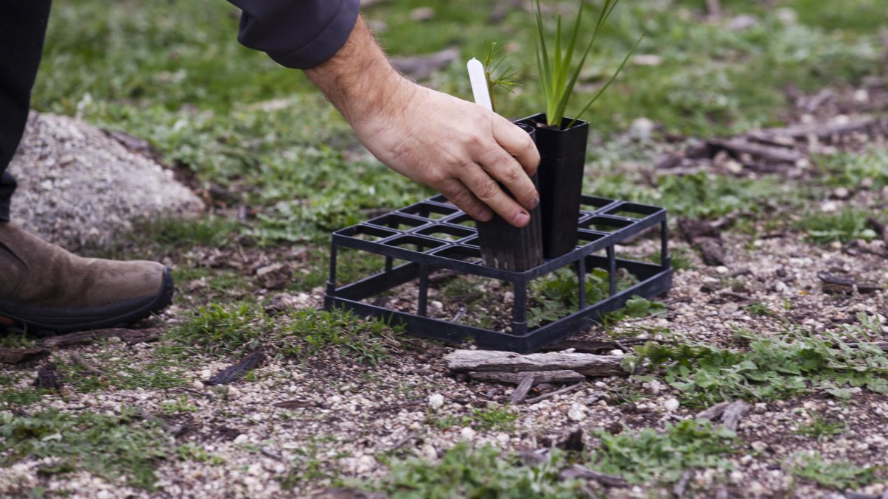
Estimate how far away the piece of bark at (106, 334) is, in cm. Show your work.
Edge pixels: (43, 340), (159, 333)
Physical span ≈ 35.2 cm
Span in the image = √((159 - 43)² + (340 - 333)²) = 116 px
Focal length ≈ 1130 px
Depth = focal length × physical span / span in the image = 1130 × 35.2 / 116 = 342.9 cm
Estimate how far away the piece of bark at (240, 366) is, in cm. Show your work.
Edge pixels: (206, 385), (264, 350)
Physical span ≈ 18.9 cm
Span in the image = √((264 - 206)² + (385 - 350)²) = 68 px
Depth = focal length × physical span / span in the image = 1130 × 18.9 / 68 = 314.1 cm
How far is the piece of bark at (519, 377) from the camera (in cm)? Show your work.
Edge pixels: (469, 377), (584, 375)
Physical span ≈ 31.7 cm
Span in the image = √((584 - 469)² + (377 - 375)²) = 115 px
Depth = focal length × physical span / span in the image = 1130 × 31.7 / 115 = 311.5 cm
